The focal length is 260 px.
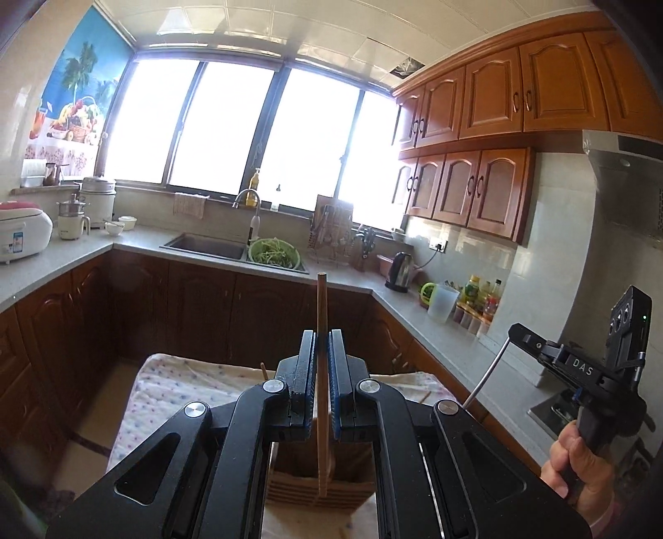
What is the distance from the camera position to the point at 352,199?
1982 millimetres

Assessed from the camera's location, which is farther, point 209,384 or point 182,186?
point 182,186

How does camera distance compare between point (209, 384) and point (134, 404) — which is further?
point (209, 384)

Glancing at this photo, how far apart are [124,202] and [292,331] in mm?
1521

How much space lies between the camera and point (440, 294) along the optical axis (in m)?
1.09

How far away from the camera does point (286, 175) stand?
1816mm

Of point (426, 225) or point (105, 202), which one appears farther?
point (426, 225)

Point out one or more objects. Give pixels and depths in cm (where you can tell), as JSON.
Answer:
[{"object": "sink", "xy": [205, 244], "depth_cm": 146.6}, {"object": "wooden chopstick", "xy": [321, 307]}, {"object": "wooden utensil holder", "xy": [315, 489]}, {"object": "metal rod", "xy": [485, 377]}, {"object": "plastic jug", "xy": [443, 303], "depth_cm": 109.7}, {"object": "green colander", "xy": [273, 253], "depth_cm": 148.5}]

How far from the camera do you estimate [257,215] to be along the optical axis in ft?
5.10

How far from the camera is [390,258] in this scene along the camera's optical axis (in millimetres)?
1828

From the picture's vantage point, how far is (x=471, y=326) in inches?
41.16

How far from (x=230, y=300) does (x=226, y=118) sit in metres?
1.39

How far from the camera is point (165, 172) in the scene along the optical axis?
1.59 meters

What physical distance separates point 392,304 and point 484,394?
0.68 metres

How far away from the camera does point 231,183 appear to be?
5.774ft

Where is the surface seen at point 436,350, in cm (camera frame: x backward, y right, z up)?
(-81.5, 41.9, -27.8)

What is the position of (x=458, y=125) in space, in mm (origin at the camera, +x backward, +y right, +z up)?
(-1012, 719, 756)

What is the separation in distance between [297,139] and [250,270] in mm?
1160
